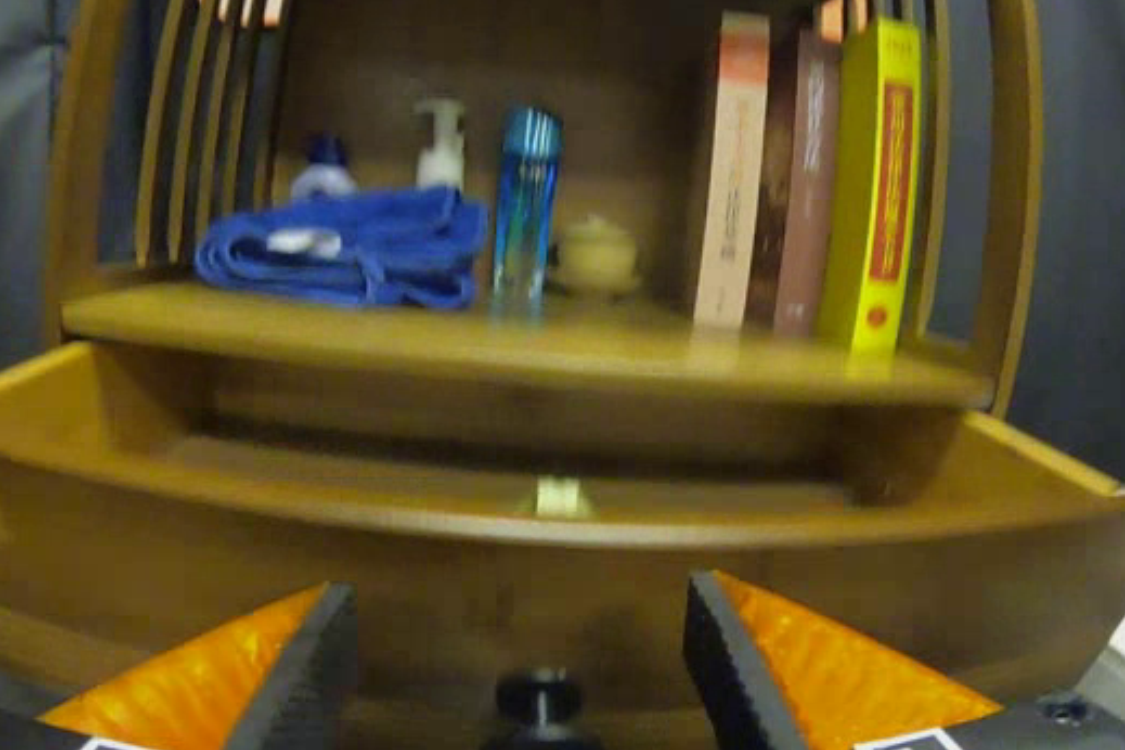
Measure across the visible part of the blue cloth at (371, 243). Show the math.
Real size ~ 18.8 cm
Endpoints: (205, 236), (478, 249)
Apparent size = sqrt((478 - 205)**2 + (249 - 236)**2) = 273 px
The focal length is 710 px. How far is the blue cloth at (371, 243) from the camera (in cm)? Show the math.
Depth = focal length * real size / apparent size = 710 * 18.8 / 273 = 48.9 cm
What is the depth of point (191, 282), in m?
0.47
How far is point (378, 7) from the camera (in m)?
0.66
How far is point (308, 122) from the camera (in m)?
0.68
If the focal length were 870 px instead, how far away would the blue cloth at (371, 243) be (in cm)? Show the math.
Depth = focal length * real size / apparent size = 870 * 18.8 / 273 = 59.9 cm
